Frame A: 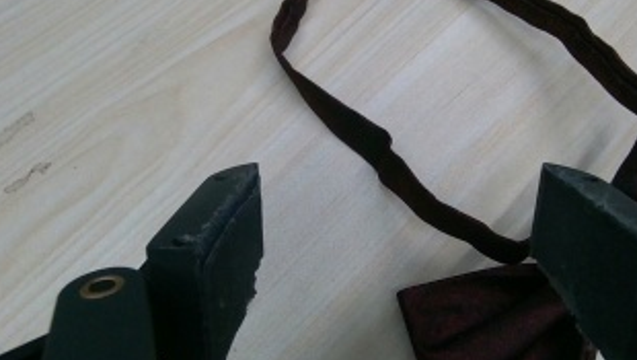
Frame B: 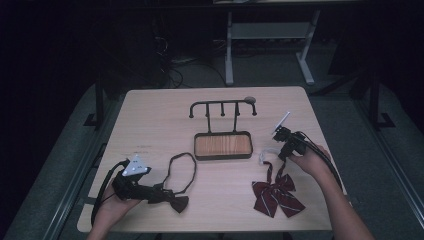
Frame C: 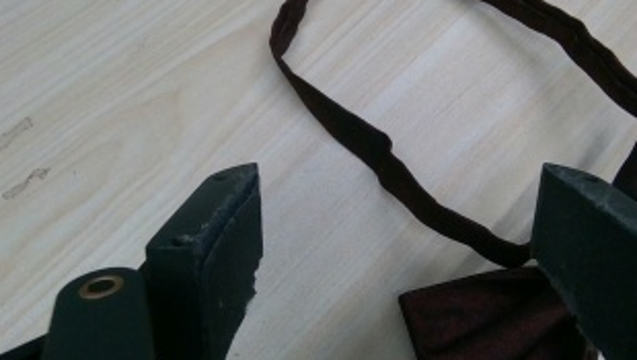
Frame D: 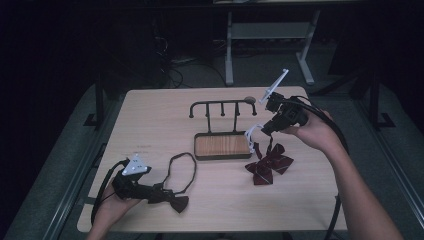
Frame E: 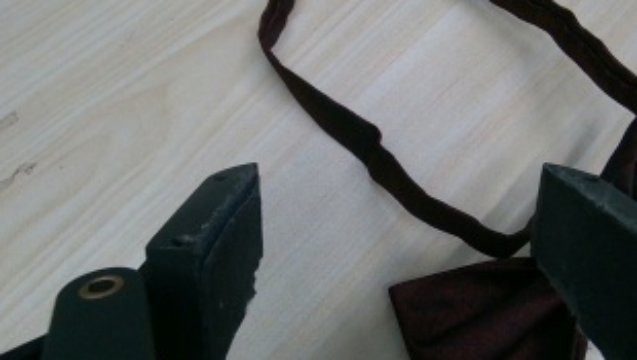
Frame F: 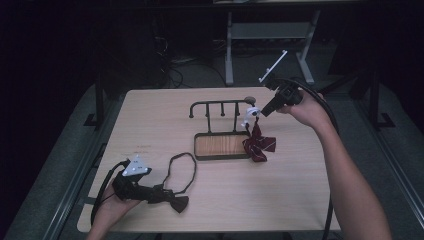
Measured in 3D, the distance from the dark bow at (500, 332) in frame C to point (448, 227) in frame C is 3.7 cm.
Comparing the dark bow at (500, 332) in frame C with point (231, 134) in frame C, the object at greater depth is point (231, 134) in frame C.
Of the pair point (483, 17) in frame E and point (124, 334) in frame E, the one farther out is point (483, 17) in frame E.
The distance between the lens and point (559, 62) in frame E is 16.8 cm.
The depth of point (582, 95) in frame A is 16.3 cm.
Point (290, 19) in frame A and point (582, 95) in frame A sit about 12.5 cm from each other.
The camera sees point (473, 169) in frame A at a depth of 15.7 cm.
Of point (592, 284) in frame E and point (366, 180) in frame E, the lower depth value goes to point (592, 284) in frame E.
